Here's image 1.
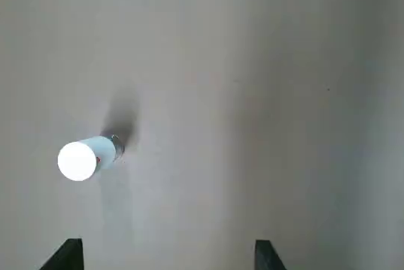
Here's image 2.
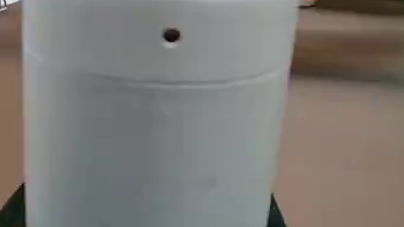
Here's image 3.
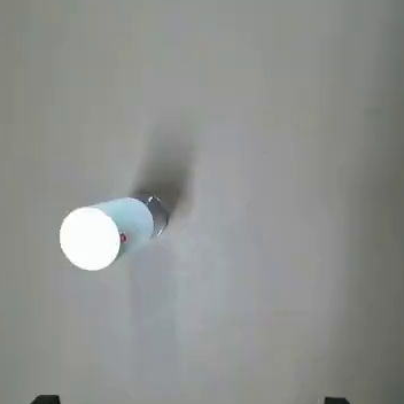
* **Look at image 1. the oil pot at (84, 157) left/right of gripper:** left
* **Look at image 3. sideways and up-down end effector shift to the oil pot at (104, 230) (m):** left by 0.10 and up by 0.04
